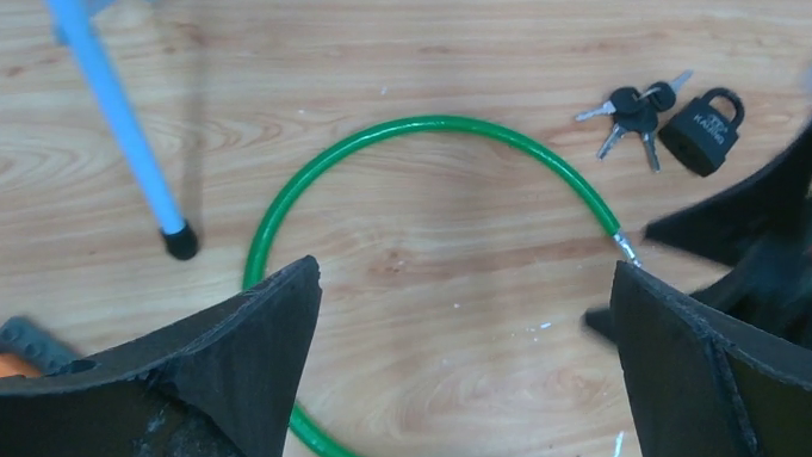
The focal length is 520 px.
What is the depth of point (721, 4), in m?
0.506
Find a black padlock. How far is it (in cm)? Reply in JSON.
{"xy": [696, 136], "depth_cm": 42.7}
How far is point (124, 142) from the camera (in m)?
0.269
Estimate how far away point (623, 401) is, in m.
0.389
